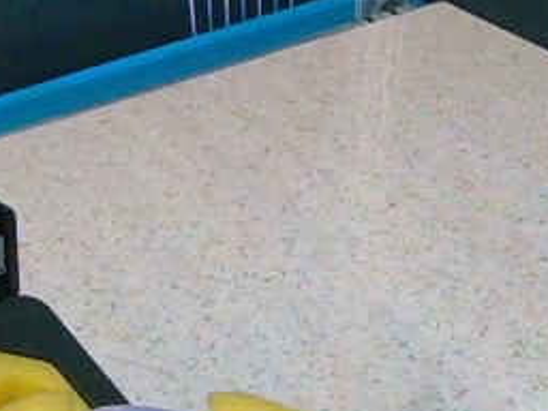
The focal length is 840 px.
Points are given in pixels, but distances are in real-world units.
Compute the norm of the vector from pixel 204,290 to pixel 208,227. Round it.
2 in
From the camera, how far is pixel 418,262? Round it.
21 in
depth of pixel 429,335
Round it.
19 in
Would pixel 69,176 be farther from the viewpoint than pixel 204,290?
yes
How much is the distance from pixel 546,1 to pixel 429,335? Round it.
15 in
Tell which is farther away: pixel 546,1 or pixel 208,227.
pixel 546,1
